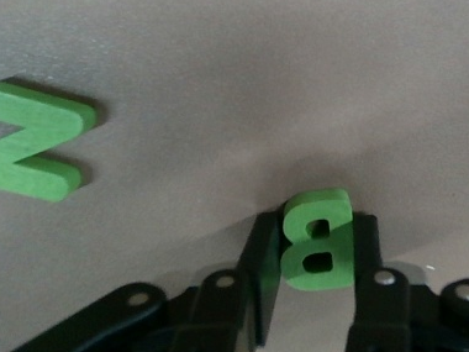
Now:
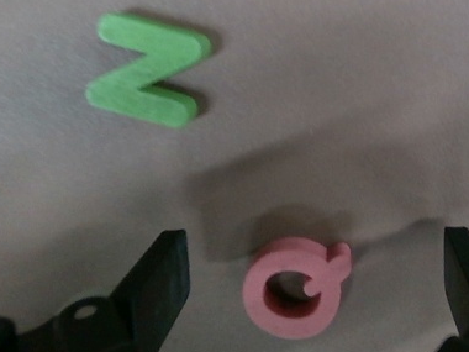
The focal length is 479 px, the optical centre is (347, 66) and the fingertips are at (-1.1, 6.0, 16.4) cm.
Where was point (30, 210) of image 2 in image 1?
out of view
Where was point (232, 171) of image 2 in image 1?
[117, 239]
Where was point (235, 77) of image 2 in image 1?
[122, 147]
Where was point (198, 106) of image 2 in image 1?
[81, 177]
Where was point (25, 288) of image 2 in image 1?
out of view
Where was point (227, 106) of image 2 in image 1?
[113, 176]
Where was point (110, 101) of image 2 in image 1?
out of view
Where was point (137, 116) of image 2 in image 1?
[12, 190]
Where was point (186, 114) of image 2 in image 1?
[67, 187]
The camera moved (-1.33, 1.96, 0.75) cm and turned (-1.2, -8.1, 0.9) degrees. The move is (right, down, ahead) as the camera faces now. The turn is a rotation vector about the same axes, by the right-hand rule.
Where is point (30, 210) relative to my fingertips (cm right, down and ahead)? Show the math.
In image 1: out of view, so can't triangulate
Depth ≈ 16.0 cm
Right of the camera = (x - centre x) × depth / focal length = (30 - 347) × 16.0 / 479 = -10.6 cm
Down from the camera = (y - centre y) × depth / focal length = (210 - 66) × 16.0 / 479 = 4.8 cm
Offset = (right, down, depth) - fingertips = (-10.6, 4.8, 16.0) - (-1.1, 6.0, 16.4) = (-9.5, -1.2, -0.4) cm
Would the fingertips close on that exact spot? no
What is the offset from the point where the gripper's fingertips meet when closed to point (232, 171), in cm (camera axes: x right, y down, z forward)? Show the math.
In image 1: (117, 239)
Lens distortion: small
Without the rotation = (117, 239) rotated by (1.2, 8.1, -0.9) degrees = (199, 222)
Disparity in y = 222 - 171 = 51 px
Pixels from centre = 222 - 66 = 156 px
Depth = (focal length × move down - pixels from centre × move ahead) / disparity = (479 × 1.96 - 156 × 0.75) / 51 = (938.84 - 117) / 51 = 821.84 / 51 = 16.1 cm
Right of the camera = (x - centre x) × depth / focal length = (232 - 347) × 16.1 / 479 = -3.9 cm
Down from the camera = (y - centre y) × depth / focal length = (171 - 66) × 16.1 / 479 = 3.5 cm
Offset = (right, down, depth) - fingertips = (-3.9, 3.5, 16.1) - (-1.1, 6.0, 16.4) = (-2.8, -2.5, -0.3) cm
Would the fingertips close on that exact spot? no
